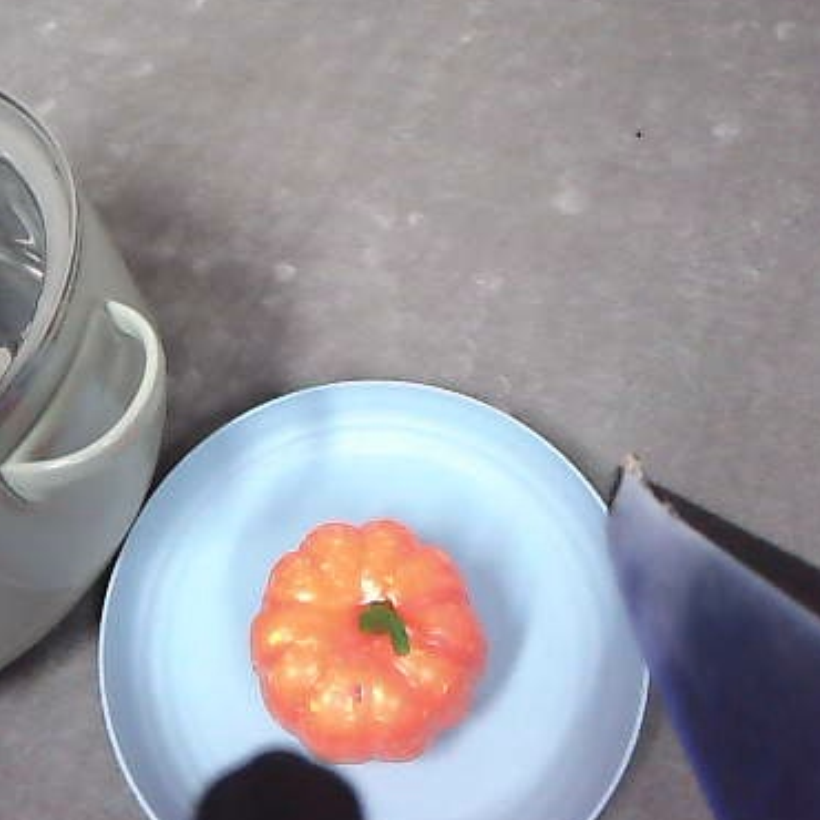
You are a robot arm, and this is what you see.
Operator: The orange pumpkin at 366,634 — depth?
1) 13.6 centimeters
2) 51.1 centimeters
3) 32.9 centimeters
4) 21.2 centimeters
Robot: 3) 32.9 centimeters
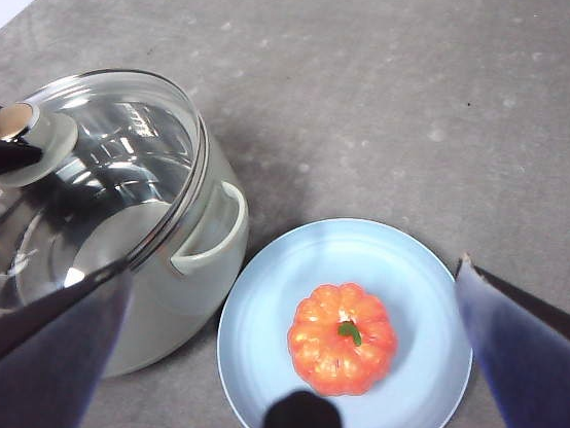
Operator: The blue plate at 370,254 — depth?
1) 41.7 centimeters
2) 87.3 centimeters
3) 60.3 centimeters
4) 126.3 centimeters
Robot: 1) 41.7 centimeters
